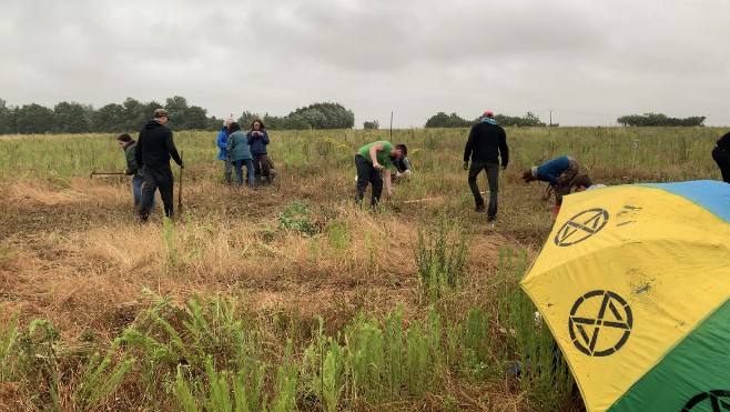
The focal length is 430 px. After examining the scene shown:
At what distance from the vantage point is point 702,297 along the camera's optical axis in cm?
150

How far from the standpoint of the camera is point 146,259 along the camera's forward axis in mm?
4211

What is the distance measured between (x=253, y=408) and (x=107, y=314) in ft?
5.49

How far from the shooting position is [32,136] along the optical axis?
77.9 feet

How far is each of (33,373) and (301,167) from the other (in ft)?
29.0

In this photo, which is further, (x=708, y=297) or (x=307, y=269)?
(x=307, y=269)

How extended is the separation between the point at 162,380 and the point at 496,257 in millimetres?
3458

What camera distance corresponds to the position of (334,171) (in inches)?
416

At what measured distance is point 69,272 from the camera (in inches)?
157

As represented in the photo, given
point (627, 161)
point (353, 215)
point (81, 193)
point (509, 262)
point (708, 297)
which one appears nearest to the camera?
point (708, 297)

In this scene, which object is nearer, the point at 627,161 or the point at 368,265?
the point at 368,265

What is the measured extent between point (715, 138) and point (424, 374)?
17.4 meters

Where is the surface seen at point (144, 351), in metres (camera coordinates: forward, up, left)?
(2.54, -0.86, 1.31)

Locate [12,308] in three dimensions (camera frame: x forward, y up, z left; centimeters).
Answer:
(326, -78, 268)

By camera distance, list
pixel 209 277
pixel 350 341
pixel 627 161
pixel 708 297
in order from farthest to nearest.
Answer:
pixel 627 161, pixel 209 277, pixel 350 341, pixel 708 297

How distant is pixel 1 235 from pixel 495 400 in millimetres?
6536

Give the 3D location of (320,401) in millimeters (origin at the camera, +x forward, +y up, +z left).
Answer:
(2186, -996, 229)

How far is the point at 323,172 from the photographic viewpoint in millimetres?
10570

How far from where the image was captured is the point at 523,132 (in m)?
17.4

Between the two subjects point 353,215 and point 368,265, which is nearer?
point 368,265

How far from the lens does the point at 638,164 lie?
10195mm

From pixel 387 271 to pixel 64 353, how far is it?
8.50ft

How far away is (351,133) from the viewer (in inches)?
619
